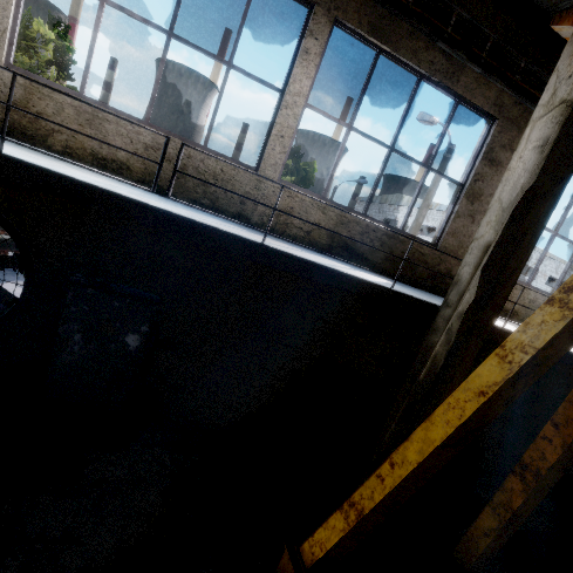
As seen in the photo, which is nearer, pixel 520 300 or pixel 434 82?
pixel 434 82

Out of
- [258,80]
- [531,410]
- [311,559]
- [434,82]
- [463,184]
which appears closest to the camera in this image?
[311,559]

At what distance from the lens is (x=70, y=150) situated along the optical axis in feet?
18.1

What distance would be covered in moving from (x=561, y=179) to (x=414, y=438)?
3.39 m

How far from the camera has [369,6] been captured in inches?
248

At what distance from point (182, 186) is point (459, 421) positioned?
511cm

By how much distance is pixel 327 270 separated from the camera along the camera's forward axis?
14.8 feet

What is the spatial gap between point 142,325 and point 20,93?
11.9 ft

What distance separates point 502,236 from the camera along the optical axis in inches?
180

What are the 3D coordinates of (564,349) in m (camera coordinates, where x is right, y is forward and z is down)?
(2.52, 3.48, 0.58)

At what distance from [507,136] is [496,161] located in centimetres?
49

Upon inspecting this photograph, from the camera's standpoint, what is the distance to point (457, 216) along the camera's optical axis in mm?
7896

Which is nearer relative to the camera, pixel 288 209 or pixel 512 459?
pixel 288 209

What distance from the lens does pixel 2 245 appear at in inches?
486

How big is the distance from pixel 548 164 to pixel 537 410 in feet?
28.5

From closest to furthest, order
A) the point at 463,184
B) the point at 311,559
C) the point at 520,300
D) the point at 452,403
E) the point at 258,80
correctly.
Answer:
1. the point at 452,403
2. the point at 311,559
3. the point at 258,80
4. the point at 463,184
5. the point at 520,300

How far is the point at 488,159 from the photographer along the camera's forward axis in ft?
25.4

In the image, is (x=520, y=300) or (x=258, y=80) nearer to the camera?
(x=258, y=80)

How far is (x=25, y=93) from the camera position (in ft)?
17.0

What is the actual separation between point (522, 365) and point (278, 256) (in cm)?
265

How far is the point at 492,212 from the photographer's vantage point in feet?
15.6

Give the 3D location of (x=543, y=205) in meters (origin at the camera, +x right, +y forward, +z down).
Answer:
(2.95, 4.51, -0.92)

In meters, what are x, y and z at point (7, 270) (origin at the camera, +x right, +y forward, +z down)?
(-9.61, 12.57, -0.55)
